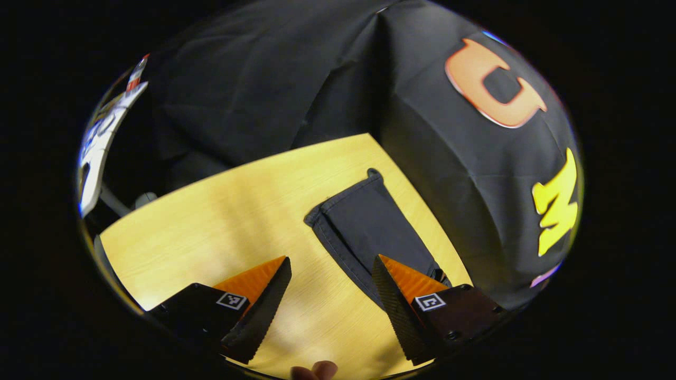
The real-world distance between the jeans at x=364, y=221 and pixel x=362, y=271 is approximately 0.11 metres.
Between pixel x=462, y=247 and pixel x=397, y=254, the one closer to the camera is pixel x=397, y=254.
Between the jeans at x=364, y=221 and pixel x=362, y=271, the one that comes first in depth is pixel x=362, y=271.
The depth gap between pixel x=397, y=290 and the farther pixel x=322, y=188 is 0.24 metres.
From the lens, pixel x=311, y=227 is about 0.27 metres away.
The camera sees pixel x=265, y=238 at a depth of 0.23 metres.
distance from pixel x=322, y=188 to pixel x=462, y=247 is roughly 0.56 metres
